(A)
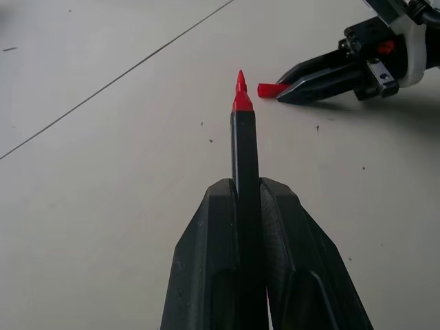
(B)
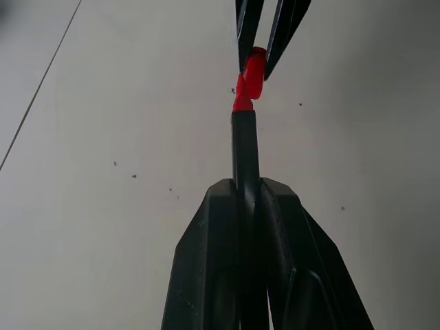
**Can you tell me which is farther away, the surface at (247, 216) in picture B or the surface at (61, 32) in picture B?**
the surface at (61, 32) in picture B

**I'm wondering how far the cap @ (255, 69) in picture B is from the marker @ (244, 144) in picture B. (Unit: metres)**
about 0.039 m

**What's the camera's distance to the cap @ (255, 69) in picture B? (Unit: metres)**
about 0.115 m

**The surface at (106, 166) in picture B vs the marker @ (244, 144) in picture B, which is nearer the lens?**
the marker @ (244, 144) in picture B

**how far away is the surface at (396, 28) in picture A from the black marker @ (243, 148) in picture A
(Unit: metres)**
about 0.181 m

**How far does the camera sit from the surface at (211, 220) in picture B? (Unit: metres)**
about 0.067 m

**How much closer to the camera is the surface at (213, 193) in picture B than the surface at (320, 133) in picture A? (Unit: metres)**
0.137 m

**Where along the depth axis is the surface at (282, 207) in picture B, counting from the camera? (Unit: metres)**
about 0.071 m

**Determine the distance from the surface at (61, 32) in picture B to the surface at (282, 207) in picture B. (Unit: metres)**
about 0.276 m

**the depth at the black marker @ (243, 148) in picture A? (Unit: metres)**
about 0.097 m

